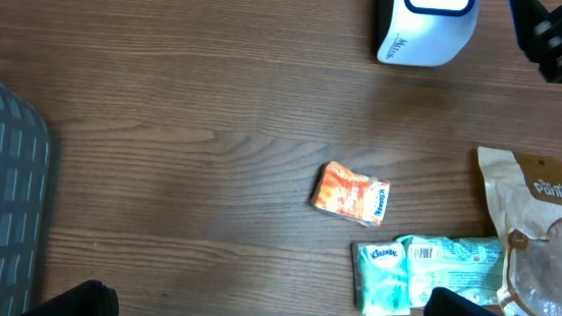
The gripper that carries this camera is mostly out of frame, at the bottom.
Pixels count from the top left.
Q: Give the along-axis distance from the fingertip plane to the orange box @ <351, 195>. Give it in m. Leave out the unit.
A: 0.238
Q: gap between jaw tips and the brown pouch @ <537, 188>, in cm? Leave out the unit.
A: 39.3
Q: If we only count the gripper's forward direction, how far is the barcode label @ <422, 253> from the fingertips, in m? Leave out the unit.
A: 0.216
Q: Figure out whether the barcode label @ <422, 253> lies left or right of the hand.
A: right
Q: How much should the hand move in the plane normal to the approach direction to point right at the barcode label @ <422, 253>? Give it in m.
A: 0.166 right, then 0.150 down
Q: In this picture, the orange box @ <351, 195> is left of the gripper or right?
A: right
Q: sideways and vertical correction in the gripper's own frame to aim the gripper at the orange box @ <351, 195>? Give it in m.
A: 0.088 right, then 0.092 down
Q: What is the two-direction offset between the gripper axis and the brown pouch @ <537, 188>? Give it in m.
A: 0.292 right, then 0.088 down
